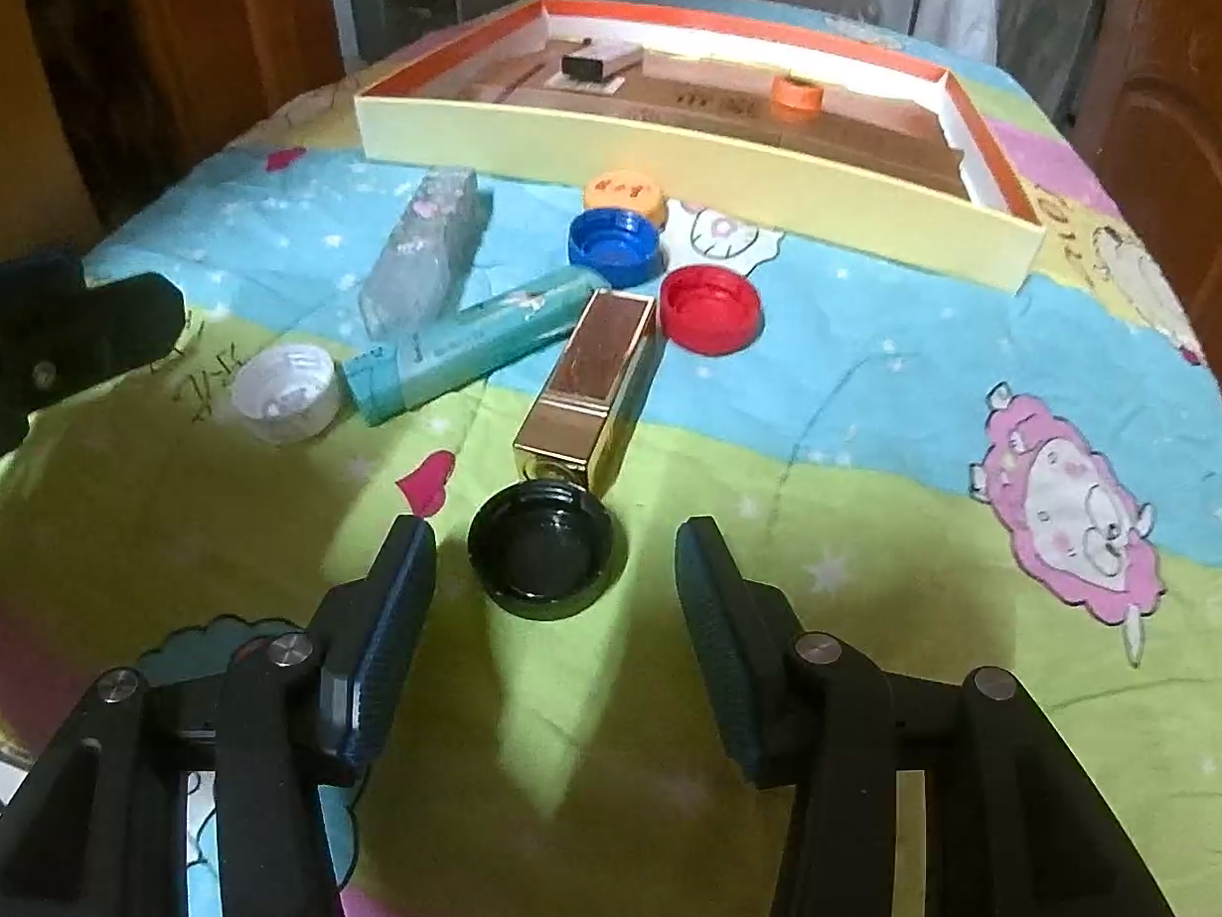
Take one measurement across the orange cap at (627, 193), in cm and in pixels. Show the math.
Physical size ≈ 3.0 cm
Edge pixels: (589, 183), (666, 203)
Apparent size = √((666 - 589)² + (203 - 183)²) = 80 px
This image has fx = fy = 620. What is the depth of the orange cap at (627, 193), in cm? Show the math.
Distance from the camera = focal length · physical size / apparent size = 620 · 3.0 / 80 = 23.2 cm
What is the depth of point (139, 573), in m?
0.124
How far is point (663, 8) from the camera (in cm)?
36.9
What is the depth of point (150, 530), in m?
0.133
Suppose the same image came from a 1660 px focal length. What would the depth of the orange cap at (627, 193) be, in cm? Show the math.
Distance from the camera = focal length · physical size / apparent size = 1660 · 3.0 / 80 = 62.2 cm
